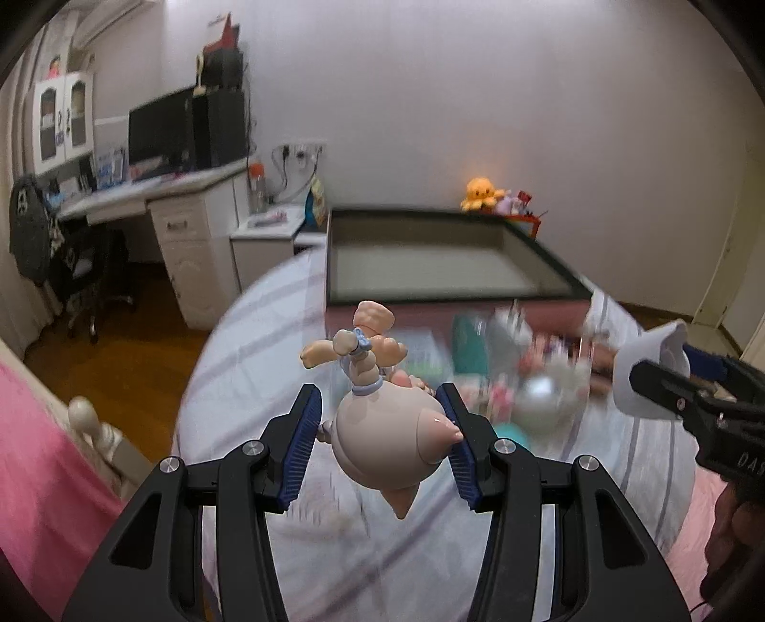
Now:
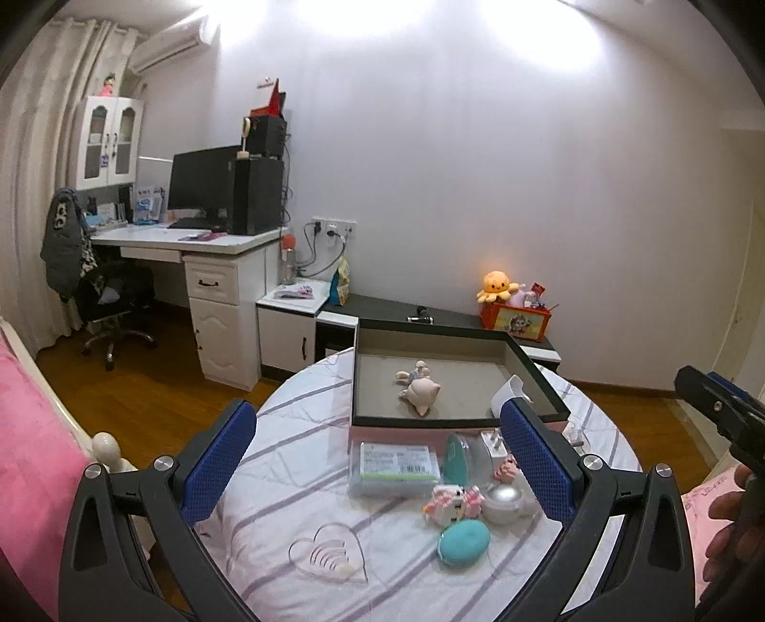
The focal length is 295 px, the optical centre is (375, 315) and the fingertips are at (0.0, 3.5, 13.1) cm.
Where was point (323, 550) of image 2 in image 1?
[304, 495]
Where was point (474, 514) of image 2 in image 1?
[504, 417]
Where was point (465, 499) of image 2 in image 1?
[491, 399]
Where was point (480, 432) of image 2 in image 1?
[494, 309]
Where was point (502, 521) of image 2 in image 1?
[540, 427]
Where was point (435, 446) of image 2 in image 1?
[441, 330]
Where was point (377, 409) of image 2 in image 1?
[360, 293]
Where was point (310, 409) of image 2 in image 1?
[278, 309]
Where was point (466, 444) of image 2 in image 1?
[479, 325]
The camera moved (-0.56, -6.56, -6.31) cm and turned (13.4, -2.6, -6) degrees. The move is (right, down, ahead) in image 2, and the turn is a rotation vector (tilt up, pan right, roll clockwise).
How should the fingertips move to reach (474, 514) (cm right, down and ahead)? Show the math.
Match in image 1: (504, 417)
Lens distortion: too large to triangulate
Depth ≈ 21.8 cm
Right of the camera ≈ 9.2 cm
Down from the camera ≈ 18.5 cm
Offset = (right, down, depth) − fingertips = (9.2, 18.5, 21.8) − (0.0, 3.5, 13.1) = (9.2, 15.0, 8.7) cm
Is that point where the fingertips would close? no
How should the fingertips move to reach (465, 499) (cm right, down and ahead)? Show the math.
Match in image 1: (491, 399)
Lens distortion: too large to triangulate
Depth ≈ 21.9 cm
Right of the camera ≈ 8.2 cm
Down from the camera ≈ 16.6 cm
Offset = (right, down, depth) − fingertips = (8.2, 16.6, 21.9) − (0.0, 3.5, 13.1) = (8.2, 13.1, 8.8) cm
Is that point where the fingertips would close? no
